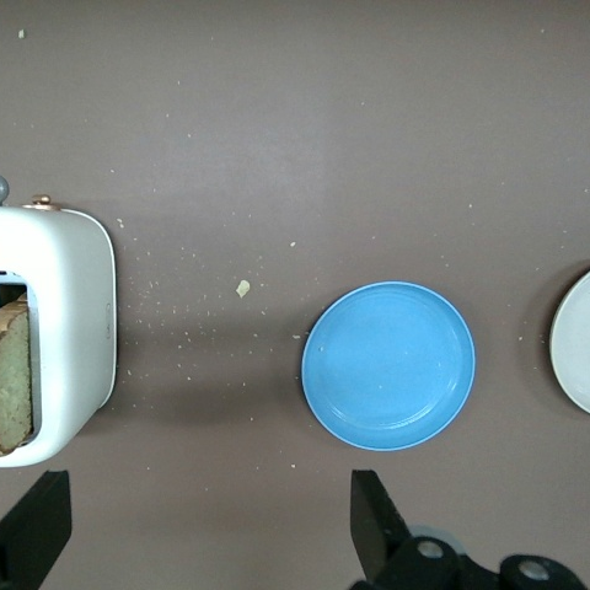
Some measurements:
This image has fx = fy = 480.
If I'm looking through this camera, how far away is the blue plate, in m? No need to be exact.
about 0.55 meters
Grasp planning: width of the blue plate, in m? No need to be exact.
about 0.20 meters
